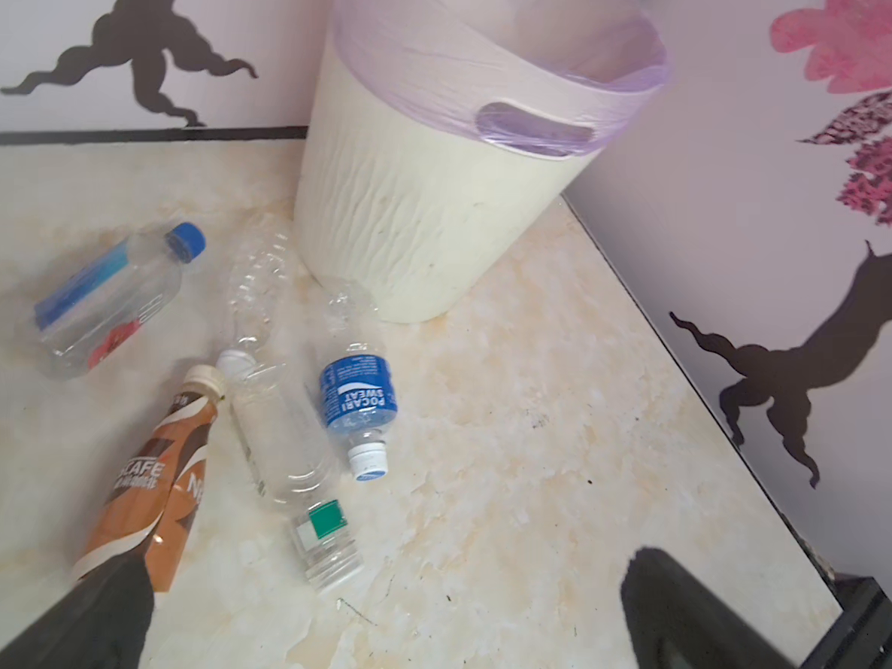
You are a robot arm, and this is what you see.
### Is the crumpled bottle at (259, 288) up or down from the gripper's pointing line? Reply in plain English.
To aim directly at the crumpled bottle at (259, 288), the end effector must shift, in its own frame, down.

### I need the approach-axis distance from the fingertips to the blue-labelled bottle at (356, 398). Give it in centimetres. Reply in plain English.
The approach depth from the fingertips to the blue-labelled bottle at (356, 398) is about 27.3 centimetres.

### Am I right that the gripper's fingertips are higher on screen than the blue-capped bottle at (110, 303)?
No.

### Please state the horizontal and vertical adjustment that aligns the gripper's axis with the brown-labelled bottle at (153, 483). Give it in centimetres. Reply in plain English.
In the gripper frame, pointing the fingers straight at the brown-labelled bottle at (153, 483) calls for a shift of 14.9 centimetres left and 16.3 centimetres down.

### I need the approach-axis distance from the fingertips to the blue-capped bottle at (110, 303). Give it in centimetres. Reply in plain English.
The approach depth from the fingertips to the blue-capped bottle at (110, 303) is about 28.9 centimetres.

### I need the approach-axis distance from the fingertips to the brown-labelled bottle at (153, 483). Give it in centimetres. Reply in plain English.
The approach depth from the fingertips to the brown-labelled bottle at (153, 483) is about 18.2 centimetres.

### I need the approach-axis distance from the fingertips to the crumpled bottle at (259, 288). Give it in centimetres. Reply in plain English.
The approach depth from the fingertips to the crumpled bottle at (259, 288) is about 39.2 centimetres.

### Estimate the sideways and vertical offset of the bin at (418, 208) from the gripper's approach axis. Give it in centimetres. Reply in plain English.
The alignment correction needed for the bin at (418, 208) in the gripper's own frame is 3.0 centimetres right and 3.3 centimetres down.

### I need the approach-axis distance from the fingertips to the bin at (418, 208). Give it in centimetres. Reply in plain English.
The approach depth from the fingertips to the bin at (418, 208) is about 32.5 centimetres.

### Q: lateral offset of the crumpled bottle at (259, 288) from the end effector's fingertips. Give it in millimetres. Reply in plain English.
The left/right displacement of the crumpled bottle at (259, 288) relative to the tool tip is 121 millimetres left.

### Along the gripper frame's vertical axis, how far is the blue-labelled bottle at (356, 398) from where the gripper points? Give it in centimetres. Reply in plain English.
In the gripper frame, the vertical correction needed to align with the blue-labelled bottle at (356, 398) is 16.8 centimetres down.

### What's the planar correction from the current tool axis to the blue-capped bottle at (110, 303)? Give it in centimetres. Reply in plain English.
Aligning the claw with the blue-capped bottle at (110, 303) in the gripper's own frame takes 21.2 centimetres left and 9.4 centimetres down.

